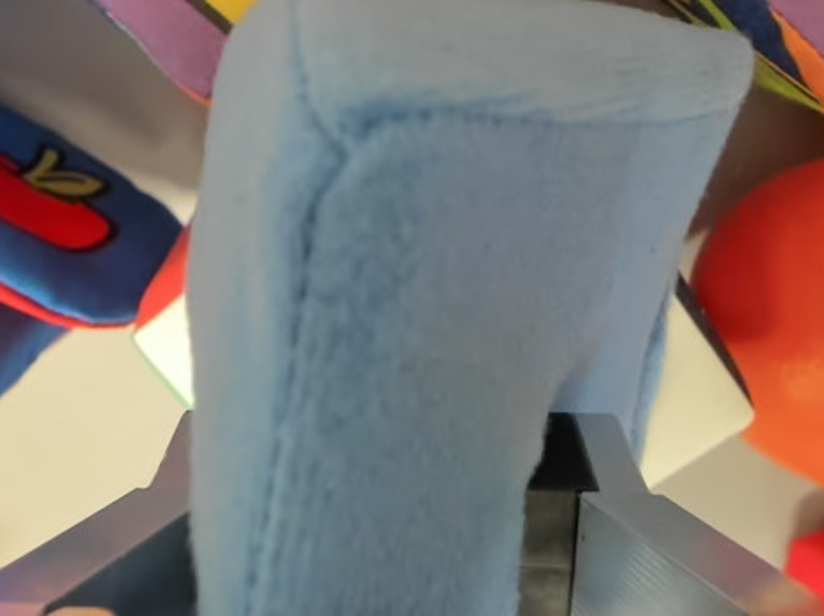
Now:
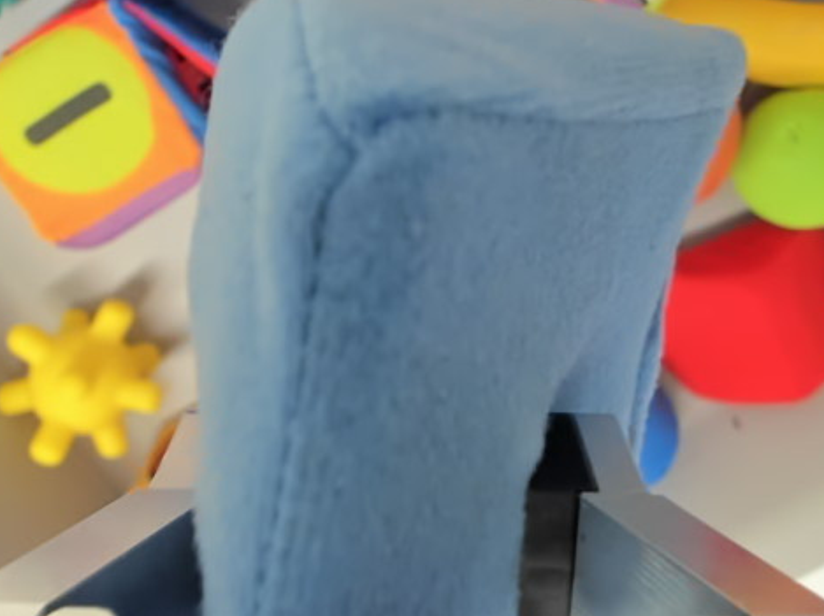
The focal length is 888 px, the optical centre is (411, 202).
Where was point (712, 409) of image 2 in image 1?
out of view
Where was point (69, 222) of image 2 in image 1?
out of view
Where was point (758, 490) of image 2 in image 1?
out of view
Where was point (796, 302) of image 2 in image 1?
out of view
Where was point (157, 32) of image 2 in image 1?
out of view
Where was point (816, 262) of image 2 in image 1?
out of view
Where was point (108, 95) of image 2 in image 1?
out of view
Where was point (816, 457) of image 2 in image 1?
out of view
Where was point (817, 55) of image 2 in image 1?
out of view
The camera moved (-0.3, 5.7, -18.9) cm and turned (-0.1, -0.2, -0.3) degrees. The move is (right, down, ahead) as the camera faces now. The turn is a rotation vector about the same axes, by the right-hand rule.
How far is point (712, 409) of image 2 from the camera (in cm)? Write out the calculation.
In image 1: out of view, so can't triangulate
Depth: about 45.1 cm
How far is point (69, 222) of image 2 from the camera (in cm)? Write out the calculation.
In image 1: out of view, so can't triangulate
Depth: about 35.8 cm
